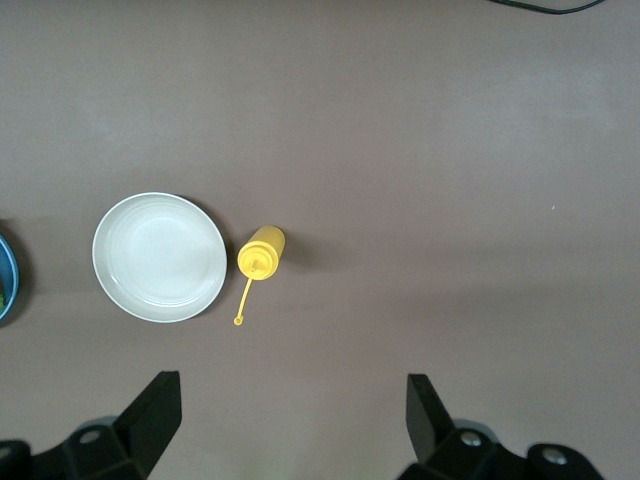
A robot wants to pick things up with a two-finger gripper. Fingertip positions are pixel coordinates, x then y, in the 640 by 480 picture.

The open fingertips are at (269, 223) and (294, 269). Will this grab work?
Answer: No

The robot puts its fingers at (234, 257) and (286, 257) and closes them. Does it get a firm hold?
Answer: Yes

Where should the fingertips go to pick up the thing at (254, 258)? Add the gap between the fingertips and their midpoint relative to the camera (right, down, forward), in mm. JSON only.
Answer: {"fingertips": [[236, 241], [284, 270]], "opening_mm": 68, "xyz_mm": [-75, 18, 473]}

